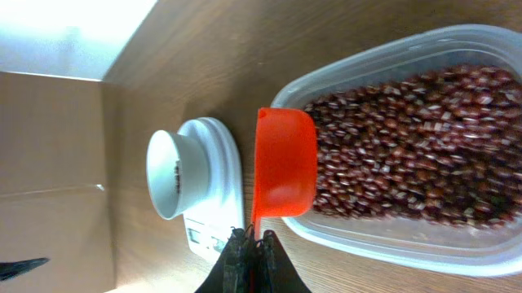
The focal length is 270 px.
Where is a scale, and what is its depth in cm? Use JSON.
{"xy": [210, 218], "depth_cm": 38.8}
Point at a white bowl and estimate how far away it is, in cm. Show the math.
Position in the image: (182, 150)
Endpoints: (177, 134), (177, 215)
Size in pixels = 215 − 134 = 81 px
Actual size ≈ 10.2 cm
Distance = focal length × actual size / size in pixels = 270 × 10.2 / 81 = 34.0 cm
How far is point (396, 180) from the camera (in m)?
0.17
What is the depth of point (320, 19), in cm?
25.9
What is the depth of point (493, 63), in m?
0.13
